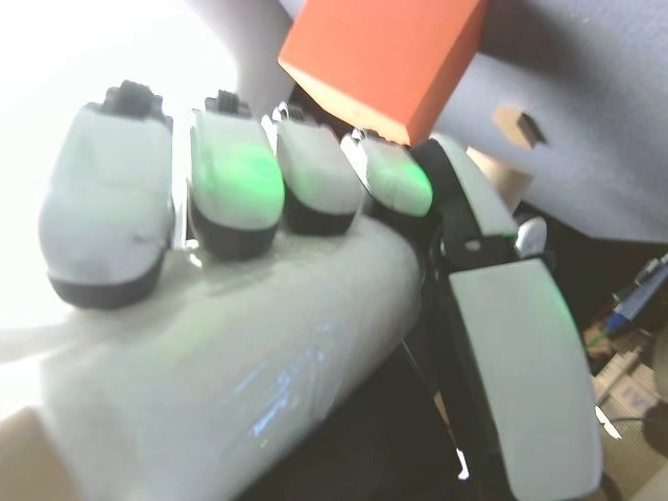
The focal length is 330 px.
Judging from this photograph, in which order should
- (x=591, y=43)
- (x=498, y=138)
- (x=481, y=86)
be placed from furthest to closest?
(x=498, y=138) > (x=481, y=86) > (x=591, y=43)

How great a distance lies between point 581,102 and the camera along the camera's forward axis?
248mm

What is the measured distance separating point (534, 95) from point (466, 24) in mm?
134

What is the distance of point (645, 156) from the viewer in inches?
10.55

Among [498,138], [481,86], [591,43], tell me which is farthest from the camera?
[498,138]

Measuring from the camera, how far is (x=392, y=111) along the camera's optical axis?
7.86 inches

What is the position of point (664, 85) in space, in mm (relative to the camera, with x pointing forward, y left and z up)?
(182, -195, 109)

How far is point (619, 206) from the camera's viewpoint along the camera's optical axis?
1.343 feet

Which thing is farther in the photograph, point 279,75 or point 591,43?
point 279,75

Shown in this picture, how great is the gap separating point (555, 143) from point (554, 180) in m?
0.144

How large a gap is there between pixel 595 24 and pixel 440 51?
8.4 centimetres

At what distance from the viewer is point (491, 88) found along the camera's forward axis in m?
0.312

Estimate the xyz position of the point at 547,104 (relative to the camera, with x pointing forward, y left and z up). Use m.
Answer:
(0.282, -0.186, 0.144)

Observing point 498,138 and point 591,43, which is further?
point 498,138

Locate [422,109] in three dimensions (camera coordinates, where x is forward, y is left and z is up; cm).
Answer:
(21.2, -5.6, 10.3)

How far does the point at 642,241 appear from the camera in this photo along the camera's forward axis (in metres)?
0.482

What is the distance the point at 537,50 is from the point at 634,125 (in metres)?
0.098

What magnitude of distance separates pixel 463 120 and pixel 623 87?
0.261 meters

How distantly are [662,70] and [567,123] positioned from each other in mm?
125

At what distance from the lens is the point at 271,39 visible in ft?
1.447

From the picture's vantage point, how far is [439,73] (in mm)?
199

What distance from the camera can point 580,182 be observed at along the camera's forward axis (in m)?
0.414
